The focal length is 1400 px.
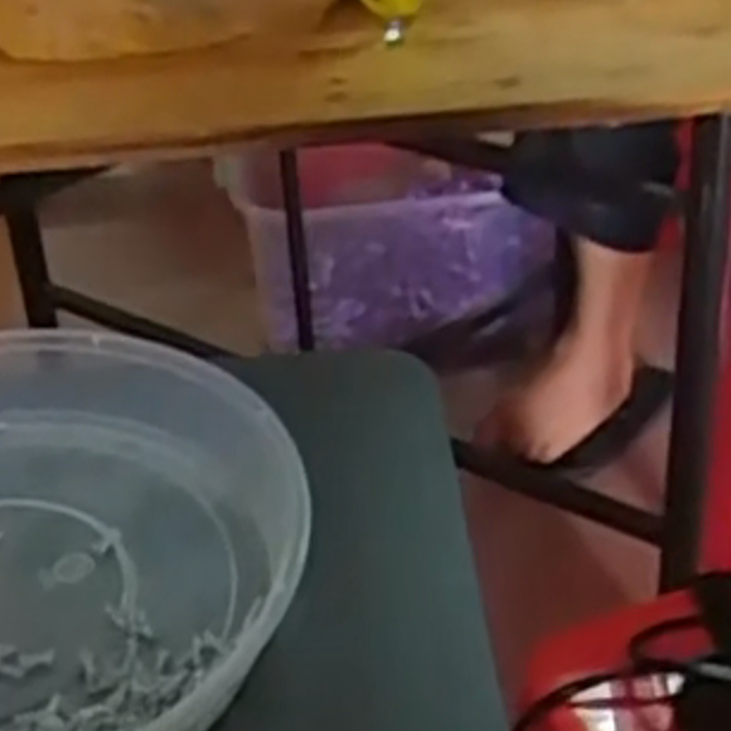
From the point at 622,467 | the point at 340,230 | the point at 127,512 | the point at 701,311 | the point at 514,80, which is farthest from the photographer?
the point at 340,230

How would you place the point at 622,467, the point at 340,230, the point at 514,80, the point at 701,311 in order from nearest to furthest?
1. the point at 514,80
2. the point at 701,311
3. the point at 622,467
4. the point at 340,230

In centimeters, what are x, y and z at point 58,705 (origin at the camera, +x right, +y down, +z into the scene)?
(-9.7, 10.7, 44.9)

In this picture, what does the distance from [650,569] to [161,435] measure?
0.904 m

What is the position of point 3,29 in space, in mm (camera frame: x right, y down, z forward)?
(-249, -231, 943)

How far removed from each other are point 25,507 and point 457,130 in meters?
0.440

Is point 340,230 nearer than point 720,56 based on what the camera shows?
No

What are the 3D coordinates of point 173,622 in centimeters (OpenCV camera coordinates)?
(-6.5, 8.7, 48.2)

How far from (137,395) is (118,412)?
1.2 centimetres

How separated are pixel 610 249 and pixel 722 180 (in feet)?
1.920

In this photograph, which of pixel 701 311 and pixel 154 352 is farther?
pixel 701 311

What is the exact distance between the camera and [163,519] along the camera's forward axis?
0.529m

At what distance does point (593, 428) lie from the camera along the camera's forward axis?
1749 mm

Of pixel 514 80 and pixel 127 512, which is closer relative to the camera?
pixel 127 512

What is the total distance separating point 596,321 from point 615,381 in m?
0.094

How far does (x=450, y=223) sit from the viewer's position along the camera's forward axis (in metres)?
1.911

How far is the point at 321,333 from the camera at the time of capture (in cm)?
190.7

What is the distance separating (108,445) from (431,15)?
48.6 cm

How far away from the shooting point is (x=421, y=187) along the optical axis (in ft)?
5.973

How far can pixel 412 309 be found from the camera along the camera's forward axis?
6.508 feet

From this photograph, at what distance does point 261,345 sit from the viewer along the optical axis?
2.093 metres

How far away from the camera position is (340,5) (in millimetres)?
948

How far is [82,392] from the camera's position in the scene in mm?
573
